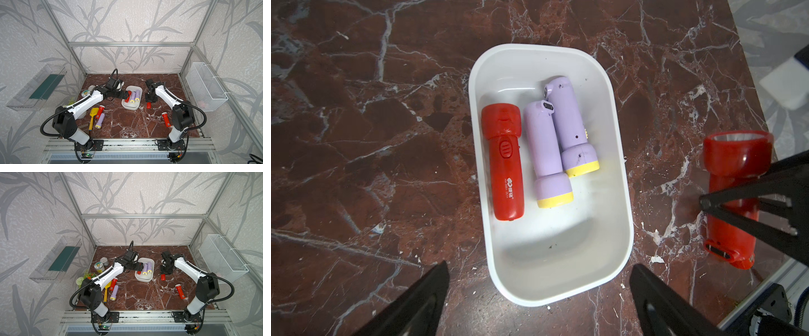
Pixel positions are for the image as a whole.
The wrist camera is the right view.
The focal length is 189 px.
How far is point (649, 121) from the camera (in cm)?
32.6
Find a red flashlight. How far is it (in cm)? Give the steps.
Location: (504, 163)
Opposite edges: (499, 103), (508, 220)
Apparent size = sqrt((508 - 499)**2 + (220 - 103)**2) = 117 px
Actual size ~ 12.0 cm
Depth = focal length * actual size / apparent size = 189 * 12.0 / 117 = 19.4 cm
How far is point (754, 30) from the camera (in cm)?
45.5
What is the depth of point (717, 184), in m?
0.185
